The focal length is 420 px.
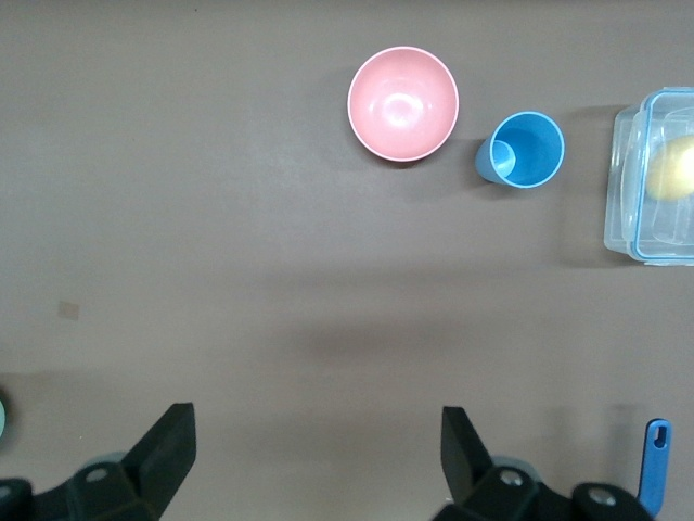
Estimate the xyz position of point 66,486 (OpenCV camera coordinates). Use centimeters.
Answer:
(-6.9, 5.5, 10.2)

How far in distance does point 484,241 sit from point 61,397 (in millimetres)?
656

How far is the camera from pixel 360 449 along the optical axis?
0.620 metres

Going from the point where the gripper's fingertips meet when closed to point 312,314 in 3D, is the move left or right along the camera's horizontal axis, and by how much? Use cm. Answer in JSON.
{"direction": "left", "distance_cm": 4.2}

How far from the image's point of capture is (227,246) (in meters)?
0.586

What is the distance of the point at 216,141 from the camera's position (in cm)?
57.0

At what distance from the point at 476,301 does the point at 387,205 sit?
184 millimetres

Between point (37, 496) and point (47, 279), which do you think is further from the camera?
point (47, 279)

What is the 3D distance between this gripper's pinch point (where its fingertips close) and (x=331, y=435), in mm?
495

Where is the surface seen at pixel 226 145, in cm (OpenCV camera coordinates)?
(-16.9, -15.8, 57.1)

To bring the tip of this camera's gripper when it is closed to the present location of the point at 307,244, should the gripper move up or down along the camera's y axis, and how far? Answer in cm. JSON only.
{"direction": "up", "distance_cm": 8.4}

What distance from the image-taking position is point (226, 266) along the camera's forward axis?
59.0 centimetres

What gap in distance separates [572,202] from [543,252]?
7.8 centimetres

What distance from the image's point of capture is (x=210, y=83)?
22.11 inches

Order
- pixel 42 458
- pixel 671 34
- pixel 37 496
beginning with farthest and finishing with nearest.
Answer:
pixel 42 458, pixel 671 34, pixel 37 496

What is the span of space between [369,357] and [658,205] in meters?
0.428

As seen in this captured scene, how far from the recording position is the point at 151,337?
0.602 m

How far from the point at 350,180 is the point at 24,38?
1.556ft

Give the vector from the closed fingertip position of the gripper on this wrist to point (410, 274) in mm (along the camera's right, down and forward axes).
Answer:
(96, -43, 426)

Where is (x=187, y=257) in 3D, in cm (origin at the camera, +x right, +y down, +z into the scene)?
(-22.9, -0.6, 58.9)

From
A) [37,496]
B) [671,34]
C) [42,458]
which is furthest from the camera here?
[42,458]

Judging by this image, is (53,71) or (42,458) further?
(42,458)

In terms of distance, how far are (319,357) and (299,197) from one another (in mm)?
230

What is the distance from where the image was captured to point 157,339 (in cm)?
60.3

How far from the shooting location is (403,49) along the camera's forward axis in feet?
1.692

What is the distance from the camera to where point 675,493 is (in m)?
0.624

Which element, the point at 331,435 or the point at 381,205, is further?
the point at 331,435
